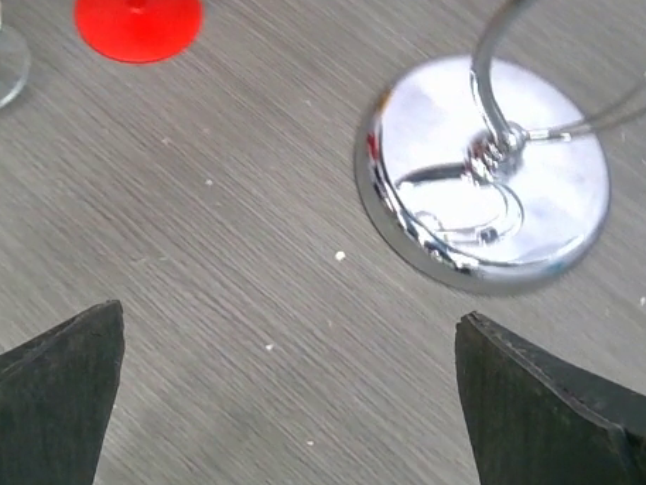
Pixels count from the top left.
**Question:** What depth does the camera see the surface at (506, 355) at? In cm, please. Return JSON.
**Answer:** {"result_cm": 11.5}

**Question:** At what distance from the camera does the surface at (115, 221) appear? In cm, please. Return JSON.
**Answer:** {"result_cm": 31.2}

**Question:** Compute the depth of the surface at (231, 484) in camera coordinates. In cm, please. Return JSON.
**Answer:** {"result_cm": 27.4}

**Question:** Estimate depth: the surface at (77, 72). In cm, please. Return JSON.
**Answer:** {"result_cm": 34.2}

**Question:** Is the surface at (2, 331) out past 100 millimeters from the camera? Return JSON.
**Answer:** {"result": true}

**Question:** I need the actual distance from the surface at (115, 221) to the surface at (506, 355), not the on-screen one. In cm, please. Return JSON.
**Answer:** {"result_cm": 24.5}

